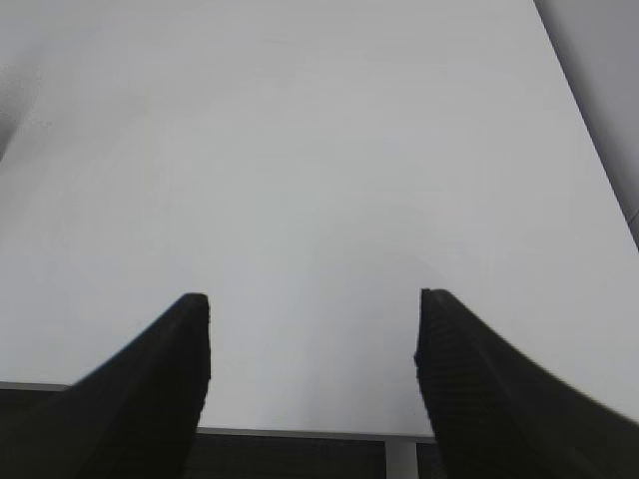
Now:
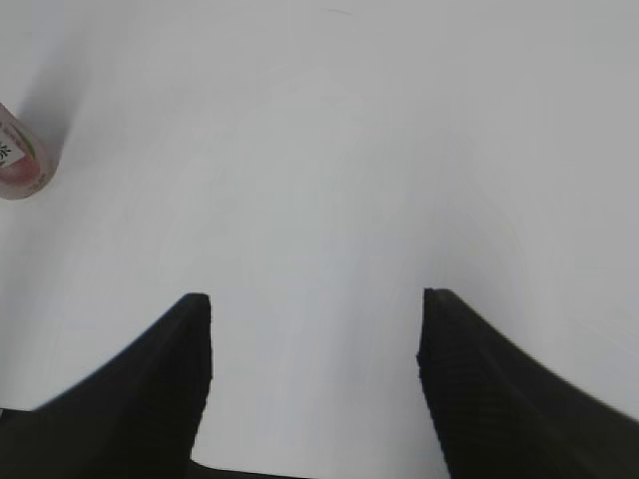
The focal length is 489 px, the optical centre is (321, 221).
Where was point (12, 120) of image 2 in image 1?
out of view
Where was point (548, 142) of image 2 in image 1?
[460, 139]
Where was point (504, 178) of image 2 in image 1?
[424, 166]
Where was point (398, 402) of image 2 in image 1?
[332, 356]
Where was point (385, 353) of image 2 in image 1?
[319, 313]
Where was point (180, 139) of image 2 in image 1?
[124, 134]
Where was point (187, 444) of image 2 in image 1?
on the gripper
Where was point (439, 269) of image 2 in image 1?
[369, 240]
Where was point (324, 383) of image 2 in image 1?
[260, 342]
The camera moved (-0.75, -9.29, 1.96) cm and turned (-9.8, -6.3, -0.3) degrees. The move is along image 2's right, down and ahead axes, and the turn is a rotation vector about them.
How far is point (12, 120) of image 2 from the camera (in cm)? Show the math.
Match in image 1: out of view, so can't triangulate
Depth ≈ 42.2 cm
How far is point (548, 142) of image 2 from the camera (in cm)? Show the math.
Match in image 1: (460, 139)
Lens distortion: small
Without the rotation = (460, 139) rotated by (9.8, 6.3, 0.3) degrees = (529, 45)
Disparity in y = 45 - 142 = -97 px
Pixels from centre = 45 - 221 = -176 px
Depth = (focal length · move down - pixels from centre · move ahead) / disparity = (489 · (-9.29) - (-176) · 1.96) / (-97) = (-4542.81 - (-344.96)) / (-97) = -4197.85 / (-97) = 43.3 cm
